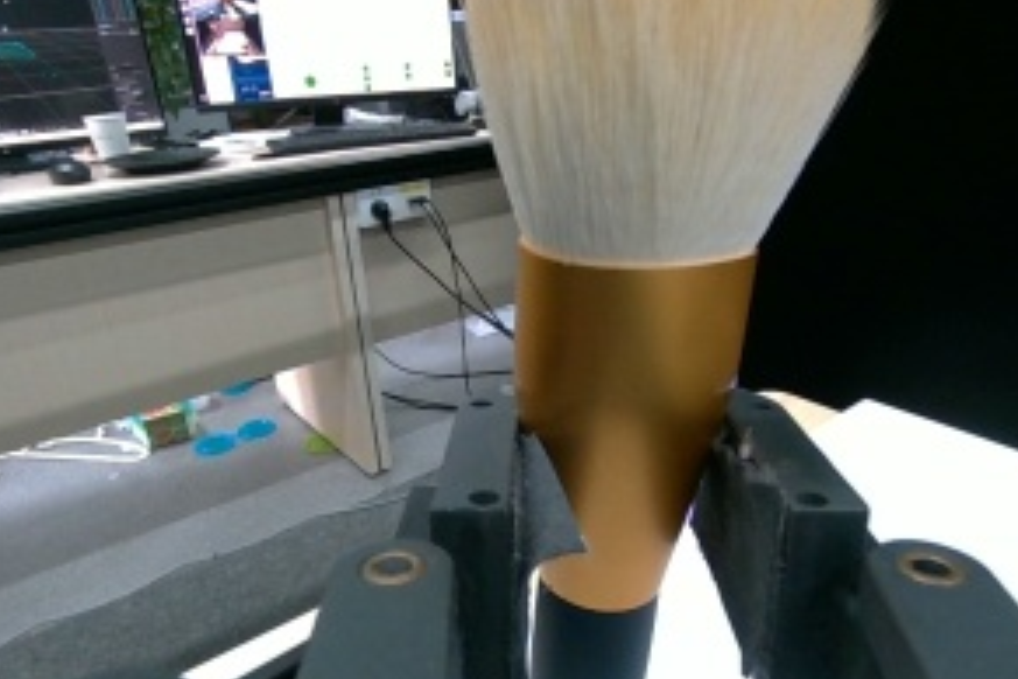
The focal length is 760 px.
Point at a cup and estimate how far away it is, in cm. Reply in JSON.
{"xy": [106, 124], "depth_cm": 140.7}
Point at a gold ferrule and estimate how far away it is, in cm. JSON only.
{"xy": [627, 330], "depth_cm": 8.4}
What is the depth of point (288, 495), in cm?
174.7
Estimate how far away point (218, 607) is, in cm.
141.2
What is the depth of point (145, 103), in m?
1.561
